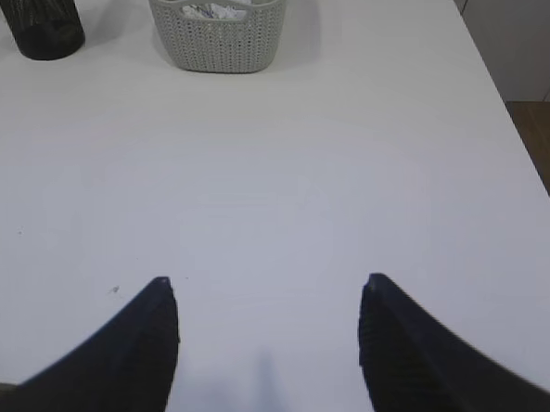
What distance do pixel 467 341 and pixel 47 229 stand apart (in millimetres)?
350

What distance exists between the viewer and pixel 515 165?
45.3 cm

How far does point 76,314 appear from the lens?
0.347 meters

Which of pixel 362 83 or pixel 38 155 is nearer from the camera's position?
pixel 38 155

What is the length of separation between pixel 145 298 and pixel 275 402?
24.1cm

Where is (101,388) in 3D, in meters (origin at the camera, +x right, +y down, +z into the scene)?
(-0.027, 0.028, 0.071)

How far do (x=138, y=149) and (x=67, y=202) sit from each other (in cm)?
8.5

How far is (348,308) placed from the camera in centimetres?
35.5

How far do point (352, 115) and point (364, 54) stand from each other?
0.383 ft

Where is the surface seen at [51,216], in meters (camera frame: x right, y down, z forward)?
(-0.196, 0.009, 0.400)

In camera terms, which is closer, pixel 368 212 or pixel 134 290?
pixel 134 290

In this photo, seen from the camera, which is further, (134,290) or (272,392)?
(134,290)

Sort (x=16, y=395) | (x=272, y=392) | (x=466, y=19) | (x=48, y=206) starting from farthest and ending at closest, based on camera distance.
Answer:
(x=466, y=19) > (x=48, y=206) > (x=272, y=392) > (x=16, y=395)

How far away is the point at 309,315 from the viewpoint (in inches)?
13.80

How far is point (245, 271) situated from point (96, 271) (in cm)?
11.9

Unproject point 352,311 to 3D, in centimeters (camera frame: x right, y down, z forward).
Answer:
(6.0, 8.1, 35.4)

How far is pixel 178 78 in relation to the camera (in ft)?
1.723

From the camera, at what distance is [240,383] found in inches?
12.58

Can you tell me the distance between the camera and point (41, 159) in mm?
442

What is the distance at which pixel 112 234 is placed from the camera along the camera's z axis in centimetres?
39.1

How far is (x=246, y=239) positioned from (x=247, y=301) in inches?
2.22

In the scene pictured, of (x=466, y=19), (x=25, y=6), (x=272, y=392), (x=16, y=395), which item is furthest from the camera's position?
(x=466, y=19)

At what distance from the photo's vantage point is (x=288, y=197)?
16.55 inches
